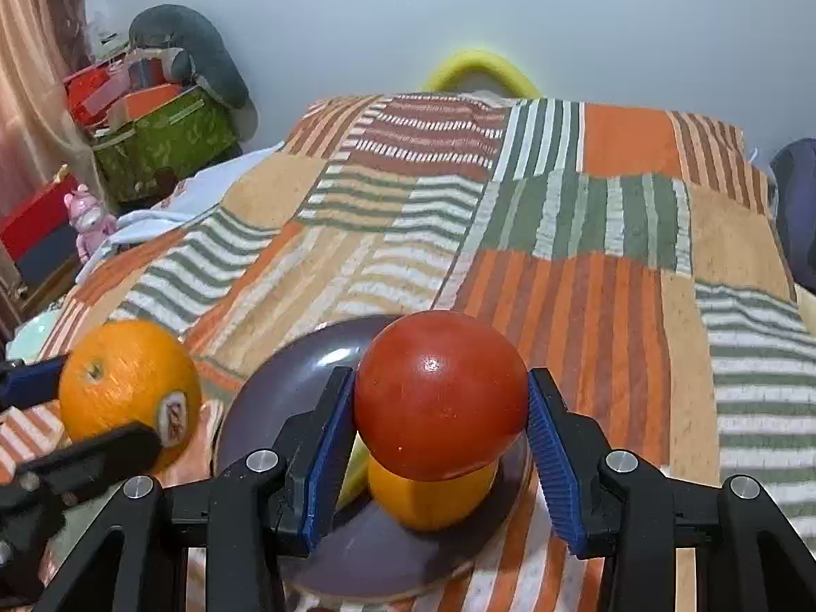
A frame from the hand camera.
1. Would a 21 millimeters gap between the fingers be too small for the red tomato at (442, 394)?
Yes
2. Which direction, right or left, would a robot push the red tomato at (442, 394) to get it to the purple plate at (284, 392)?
left
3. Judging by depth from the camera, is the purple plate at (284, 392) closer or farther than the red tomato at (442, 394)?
farther
